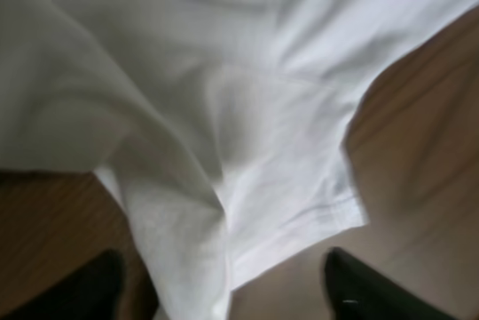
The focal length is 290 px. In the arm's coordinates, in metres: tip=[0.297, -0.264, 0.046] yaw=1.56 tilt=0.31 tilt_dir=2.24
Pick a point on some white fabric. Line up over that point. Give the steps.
White fabric: at (187, 96)
Spot straight below the gripper: (198, 207)
Offset right in the picture ≈ -0.004 m
Offset up in the picture ≈ 0.051 m
Picture right, in the arm's axes = (cos(yaw), sin(yaw)) = (cos(1.56), sin(1.56)) = (0.011, 1.000)
Picture up, in the arm's axes = (-sin(yaw), cos(yaw)) = (-1.000, 0.011)
Move = offset right × picture right + offset up × picture up = -0.004 × (0.011, 1.000) + 0.051 × (-1.000, 0.011) = (-0.051, -0.003) m
Target = tip + move = (0.297, -0.264) + (-0.051, -0.003) = (0.246, -0.267) m
Distance to move = √((-0.051)² + (-0.003)²) = 0.051 m
Lined up already (within 0.02 m)? 0.051 ≥ 0.02, so no
